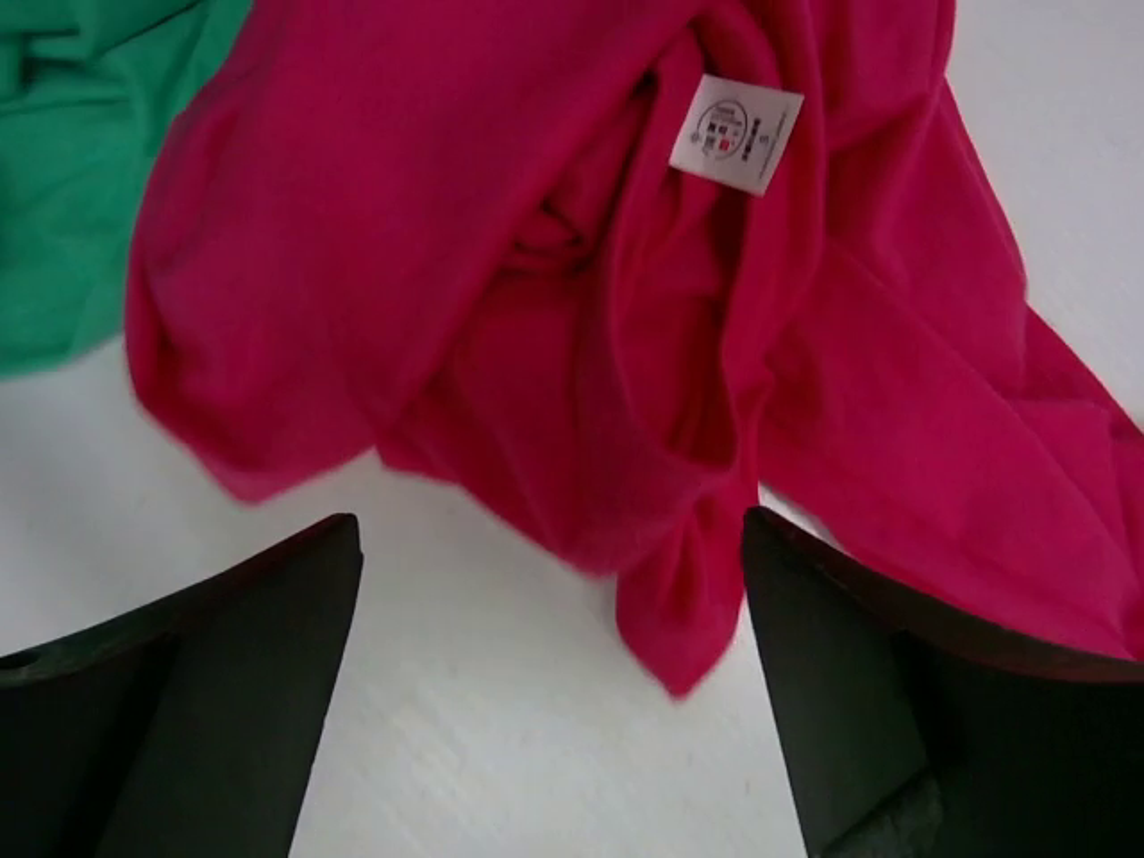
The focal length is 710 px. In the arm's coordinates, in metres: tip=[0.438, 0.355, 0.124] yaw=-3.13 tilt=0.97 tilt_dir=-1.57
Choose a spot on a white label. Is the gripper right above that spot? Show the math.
White label: pixel (733, 138)
Going straight down, the gripper lands at: (555, 520)
Offset right in the picture ≈ 0.045 m
Offset up in the picture ≈ 0.092 m
Picture right, in the arm's axes = (cos(yaw), sin(yaw)) = (cos(-3.13), sin(-3.13)) = (-1.000, -0.012)
Picture up, in the arm's axes = (-sin(yaw), cos(yaw)) = (0.012, -1.000)
Move = offset right × picture right + offset up × picture up = 0.045 × (-1.000, -0.012) + 0.092 × (0.012, -1.000) = (-0.044, -0.093) m
New position = tip + move = (0.438, 0.355) + (-0.044, -0.093) = (0.394, 0.262) m
Length of the move = √((-0.044)² + (-0.093)²) = 0.103 m
Lined up (within 0.02 m)? 0.103 ≥ 0.02, so no
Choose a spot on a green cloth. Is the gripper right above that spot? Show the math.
Green cloth: pixel (97, 72)
Going straight down, the gripper lands at: (555, 520)
Offset right in the picture ≈ -0.150 m
Offset up in the picture ≈ 0.147 m
Picture right, in the arm's axes = (cos(yaw), sin(yaw)) = (cos(-3.13), sin(-3.13)) = (-1.000, -0.012)
Picture up, in the arm's axes = (-sin(yaw), cos(yaw)) = (0.012, -1.000)
Move = offset right × picture right + offset up × picture up = -0.150 × (-1.000, -0.012) + 0.147 × (0.012, -1.000) = (0.152, -0.145) m
New position = tip + move = (0.438, 0.355) + (0.152, -0.145) = (0.590, 0.210) m
Length of the move = √(0.152² + (-0.145)²) = 0.210 m
Lined up (within 0.02 m)? 0.210 ≥ 0.02, so no
